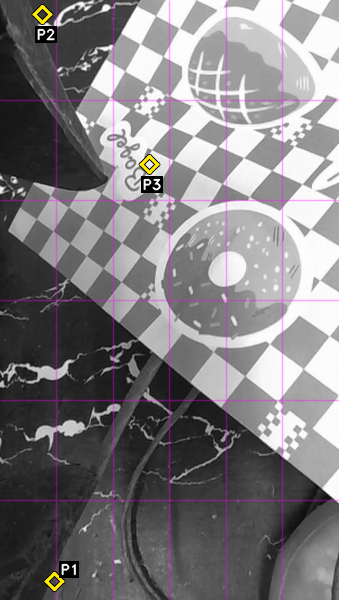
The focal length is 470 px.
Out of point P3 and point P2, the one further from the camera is point P2.
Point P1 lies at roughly 8.6 inches from the camera.
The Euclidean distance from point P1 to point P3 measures 7.8 inches.
